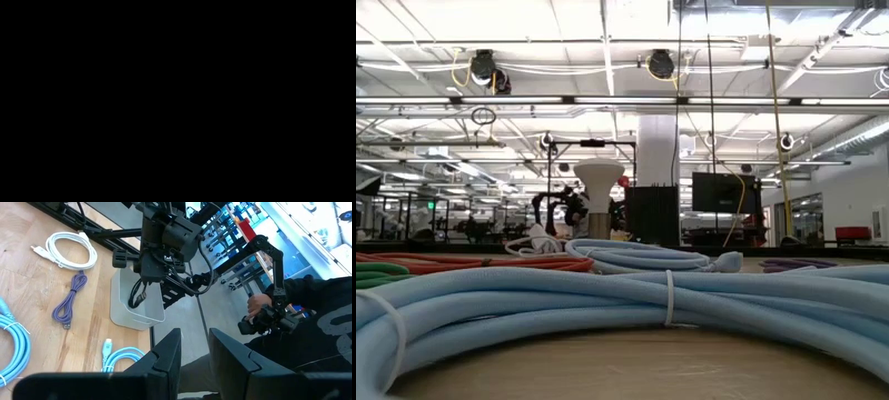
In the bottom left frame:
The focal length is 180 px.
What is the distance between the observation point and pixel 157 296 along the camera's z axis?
583mm

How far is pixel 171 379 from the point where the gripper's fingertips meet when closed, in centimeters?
4.5

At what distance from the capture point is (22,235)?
0.42 meters

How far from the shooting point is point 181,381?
1.01 metres

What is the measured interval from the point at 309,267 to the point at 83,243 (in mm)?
4794

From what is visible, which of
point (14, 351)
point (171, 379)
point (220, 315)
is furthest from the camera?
point (220, 315)

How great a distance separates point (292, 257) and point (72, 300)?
4892 millimetres

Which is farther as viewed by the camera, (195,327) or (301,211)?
(301,211)

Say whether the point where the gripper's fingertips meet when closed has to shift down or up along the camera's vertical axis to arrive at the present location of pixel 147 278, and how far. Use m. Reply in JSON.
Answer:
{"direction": "up", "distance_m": 0.071}

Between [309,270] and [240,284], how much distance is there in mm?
1559

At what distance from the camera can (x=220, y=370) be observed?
0.280ft

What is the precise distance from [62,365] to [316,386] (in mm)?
416

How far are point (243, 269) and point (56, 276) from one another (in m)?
3.98

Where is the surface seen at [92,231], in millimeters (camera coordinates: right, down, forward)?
(-272, -229, 566)

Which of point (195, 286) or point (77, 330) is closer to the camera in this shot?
point (77, 330)

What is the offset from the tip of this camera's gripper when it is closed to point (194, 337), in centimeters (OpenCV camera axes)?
(19.8, 41.5, 213.1)

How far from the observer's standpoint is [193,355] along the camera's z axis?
2.05 meters

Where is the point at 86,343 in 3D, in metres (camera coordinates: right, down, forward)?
(-0.208, 0.093, 0.404)

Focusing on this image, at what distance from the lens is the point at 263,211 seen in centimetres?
451.0

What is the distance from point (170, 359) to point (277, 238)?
16.981ft

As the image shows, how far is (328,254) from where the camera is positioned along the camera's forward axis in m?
3.77

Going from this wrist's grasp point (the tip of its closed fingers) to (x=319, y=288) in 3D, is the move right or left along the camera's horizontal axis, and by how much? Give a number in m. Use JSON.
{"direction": "right", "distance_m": 0.519}

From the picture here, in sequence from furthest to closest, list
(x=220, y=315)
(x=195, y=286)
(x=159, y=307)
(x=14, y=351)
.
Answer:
(x=220, y=315) → (x=195, y=286) → (x=159, y=307) → (x=14, y=351)

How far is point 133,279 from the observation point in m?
0.61

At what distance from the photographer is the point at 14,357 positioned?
0.29 meters

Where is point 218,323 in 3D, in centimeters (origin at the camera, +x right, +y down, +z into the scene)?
(67.8, 33.8, 296.7)

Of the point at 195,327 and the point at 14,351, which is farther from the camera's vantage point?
the point at 195,327
